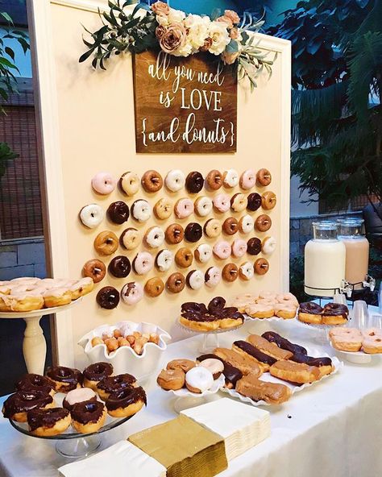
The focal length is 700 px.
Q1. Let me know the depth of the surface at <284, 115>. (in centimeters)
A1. Roughly 249.9 centimeters from the viewpoint.

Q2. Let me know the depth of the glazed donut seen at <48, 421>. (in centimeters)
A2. Roughly 149.1 centimeters from the viewpoint.

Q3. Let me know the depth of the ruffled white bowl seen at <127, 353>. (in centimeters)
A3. Roughly 181.5 centimeters from the viewpoint.

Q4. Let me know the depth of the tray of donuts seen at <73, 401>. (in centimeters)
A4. Roughly 157.0 centimeters from the viewpoint.

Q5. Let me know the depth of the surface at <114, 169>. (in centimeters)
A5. Roughly 203.9 centimeters from the viewpoint.

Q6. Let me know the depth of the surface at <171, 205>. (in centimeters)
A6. Roughly 216.7 centimeters from the viewpoint.

